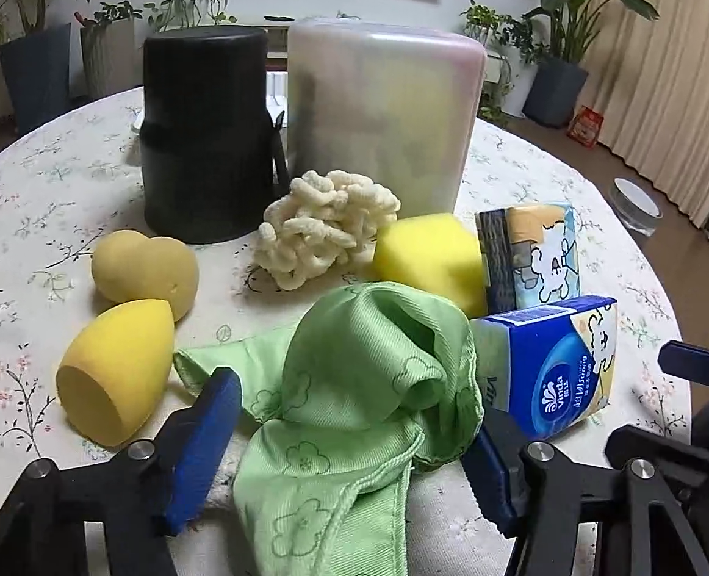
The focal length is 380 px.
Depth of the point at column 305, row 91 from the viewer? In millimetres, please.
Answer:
177 millimetres.
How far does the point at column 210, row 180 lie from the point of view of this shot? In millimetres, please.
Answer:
180 millimetres.
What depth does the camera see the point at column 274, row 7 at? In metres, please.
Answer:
1.626 metres.
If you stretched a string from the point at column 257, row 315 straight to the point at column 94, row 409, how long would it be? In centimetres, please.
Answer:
8.6 centimetres.
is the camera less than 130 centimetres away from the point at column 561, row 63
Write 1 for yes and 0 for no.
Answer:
0
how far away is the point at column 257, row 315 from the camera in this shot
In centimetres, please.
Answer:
17.0 centimetres.
